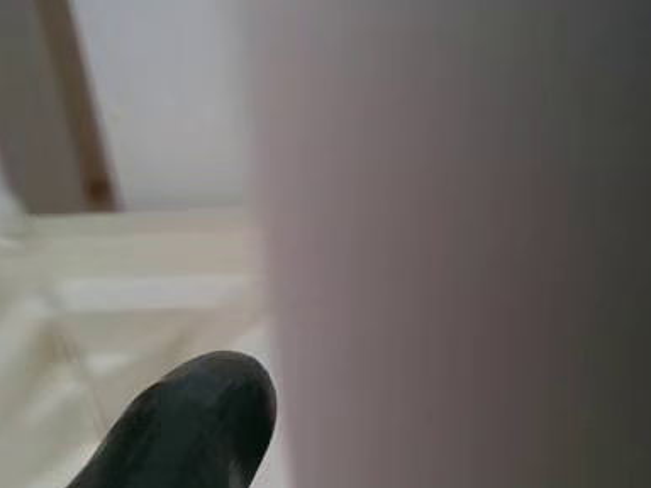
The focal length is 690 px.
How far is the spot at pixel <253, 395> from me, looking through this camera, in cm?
8.3 cm

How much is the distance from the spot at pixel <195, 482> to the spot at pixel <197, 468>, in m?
0.002 m

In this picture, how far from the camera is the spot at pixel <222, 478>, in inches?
2.8 in

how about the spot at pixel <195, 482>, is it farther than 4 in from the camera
no

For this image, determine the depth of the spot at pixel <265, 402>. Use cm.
8.6 cm

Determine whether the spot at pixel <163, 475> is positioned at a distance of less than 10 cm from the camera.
yes

